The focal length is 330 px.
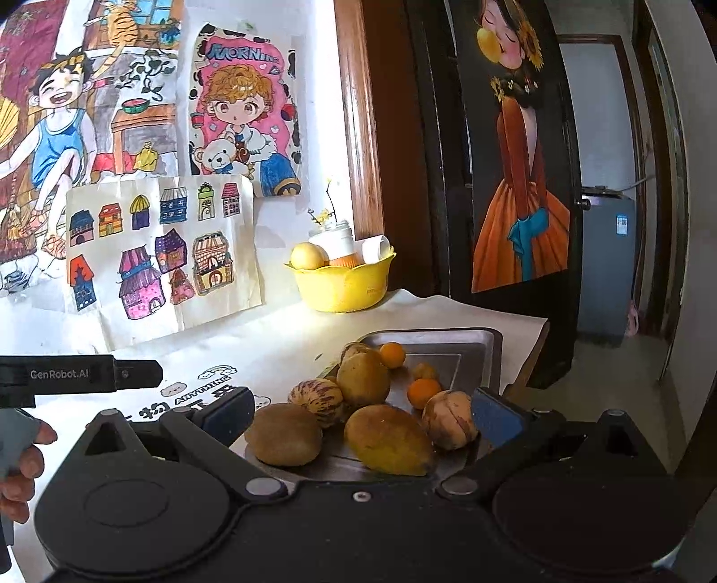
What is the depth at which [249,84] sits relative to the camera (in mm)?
524

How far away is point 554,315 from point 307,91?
119.6 centimetres

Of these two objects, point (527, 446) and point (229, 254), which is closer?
point (527, 446)

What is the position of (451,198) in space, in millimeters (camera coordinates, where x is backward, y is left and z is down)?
(-834, -237, -291)

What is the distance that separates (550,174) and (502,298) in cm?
51.3

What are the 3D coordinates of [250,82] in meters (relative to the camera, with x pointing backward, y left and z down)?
(-0.524, 0.219, -0.445)

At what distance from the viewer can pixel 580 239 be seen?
46.93 inches

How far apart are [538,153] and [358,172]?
2.405 ft

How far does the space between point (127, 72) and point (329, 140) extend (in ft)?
1.519

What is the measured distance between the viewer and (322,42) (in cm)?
60.6

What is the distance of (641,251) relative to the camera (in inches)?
59.64

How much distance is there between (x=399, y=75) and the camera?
65.3 centimetres

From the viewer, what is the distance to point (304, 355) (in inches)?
18.40

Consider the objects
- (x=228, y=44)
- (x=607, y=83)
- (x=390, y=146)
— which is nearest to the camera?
(x=228, y=44)

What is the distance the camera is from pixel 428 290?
875mm

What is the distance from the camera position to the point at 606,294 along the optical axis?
1459mm

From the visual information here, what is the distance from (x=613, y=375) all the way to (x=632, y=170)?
1336mm

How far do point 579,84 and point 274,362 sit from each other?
96.89 inches

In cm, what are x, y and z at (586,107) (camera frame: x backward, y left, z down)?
(-153.6, -148.4, -133.0)

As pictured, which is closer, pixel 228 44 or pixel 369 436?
pixel 369 436

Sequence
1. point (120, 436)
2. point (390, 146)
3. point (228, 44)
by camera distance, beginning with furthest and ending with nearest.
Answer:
point (390, 146) → point (228, 44) → point (120, 436)

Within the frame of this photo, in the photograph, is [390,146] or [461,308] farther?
[390,146]

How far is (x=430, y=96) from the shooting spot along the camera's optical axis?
0.735 meters
